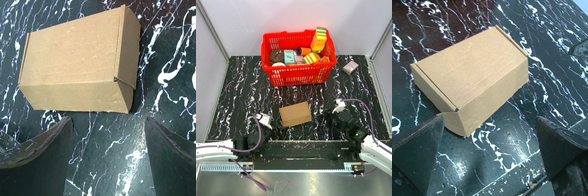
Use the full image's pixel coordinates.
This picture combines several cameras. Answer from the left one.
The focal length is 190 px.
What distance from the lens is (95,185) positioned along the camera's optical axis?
255 mm

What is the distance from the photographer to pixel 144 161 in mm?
224

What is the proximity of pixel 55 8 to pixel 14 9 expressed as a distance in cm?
15.7

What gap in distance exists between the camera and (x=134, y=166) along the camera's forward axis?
230 millimetres

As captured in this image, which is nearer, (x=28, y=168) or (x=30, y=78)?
(x=28, y=168)

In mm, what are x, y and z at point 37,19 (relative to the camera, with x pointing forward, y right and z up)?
(416, -127, 165)

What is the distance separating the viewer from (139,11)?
0.272 m

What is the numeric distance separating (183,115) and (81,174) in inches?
6.26

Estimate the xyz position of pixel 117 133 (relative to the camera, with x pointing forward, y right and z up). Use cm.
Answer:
(25.3, 2.6, -4.6)

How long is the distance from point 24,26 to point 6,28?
2.93 inches

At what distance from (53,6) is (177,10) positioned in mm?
256

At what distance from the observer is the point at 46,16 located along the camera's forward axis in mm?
401

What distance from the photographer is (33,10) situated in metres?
0.432

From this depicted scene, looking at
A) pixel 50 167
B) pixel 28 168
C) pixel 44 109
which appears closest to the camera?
pixel 28 168

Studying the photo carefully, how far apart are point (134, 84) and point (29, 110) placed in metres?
0.215

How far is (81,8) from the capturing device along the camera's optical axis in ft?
1.130

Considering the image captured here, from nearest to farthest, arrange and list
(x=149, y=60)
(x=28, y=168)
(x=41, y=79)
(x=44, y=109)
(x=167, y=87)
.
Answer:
1. (x=28, y=168)
2. (x=167, y=87)
3. (x=149, y=60)
4. (x=41, y=79)
5. (x=44, y=109)

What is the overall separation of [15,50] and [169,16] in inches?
13.24

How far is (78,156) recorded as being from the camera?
281mm

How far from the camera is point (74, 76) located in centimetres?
24.7

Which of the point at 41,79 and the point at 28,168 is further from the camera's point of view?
the point at 41,79

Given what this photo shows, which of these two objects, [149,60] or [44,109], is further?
[44,109]

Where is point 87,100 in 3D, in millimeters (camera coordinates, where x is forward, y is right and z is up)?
(258, -14, -4)
